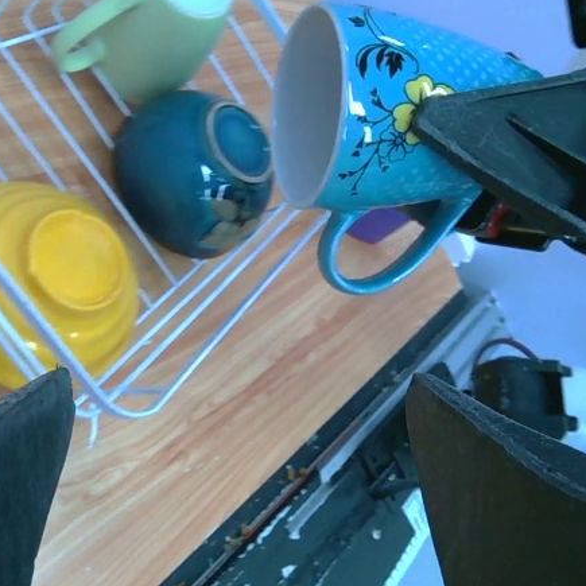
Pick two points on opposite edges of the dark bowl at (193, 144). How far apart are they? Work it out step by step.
Actual size ≈ 11.1 cm
Opposite edges: (151, 102), (243, 240)
Size in the image = sqrt((243 - 151)^2 + (240 - 102)^2) = 166 px
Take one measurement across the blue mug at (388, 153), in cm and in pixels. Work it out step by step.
Actual size ≈ 10.2 cm
Opposite edges: (275, 94), (474, 198)
Size in the image = sqrt((474 - 275)^2 + (198 - 94)^2) = 225 px
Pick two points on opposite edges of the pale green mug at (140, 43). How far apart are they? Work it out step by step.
Actual size ≈ 10.6 cm
Opposite edges: (51, 43), (216, 43)
Size in the image = 216 - 51 = 165 px
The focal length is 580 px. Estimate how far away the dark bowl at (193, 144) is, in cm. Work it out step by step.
Depth = focal length * actual size / size in the image = 580 * 11.1 / 166 = 38.8 cm
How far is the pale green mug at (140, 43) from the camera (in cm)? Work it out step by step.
Depth = focal length * actual size / size in the image = 580 * 10.6 / 165 = 37.3 cm
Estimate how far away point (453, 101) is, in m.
0.211
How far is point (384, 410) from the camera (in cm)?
57.2
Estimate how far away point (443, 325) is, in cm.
71.0
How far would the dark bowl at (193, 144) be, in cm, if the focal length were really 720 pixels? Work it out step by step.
Depth = focal length * actual size / size in the image = 720 * 11.1 / 166 = 48.1 cm
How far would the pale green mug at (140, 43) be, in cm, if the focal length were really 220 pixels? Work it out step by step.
Depth = focal length * actual size / size in the image = 220 * 10.6 / 165 = 14.1 cm
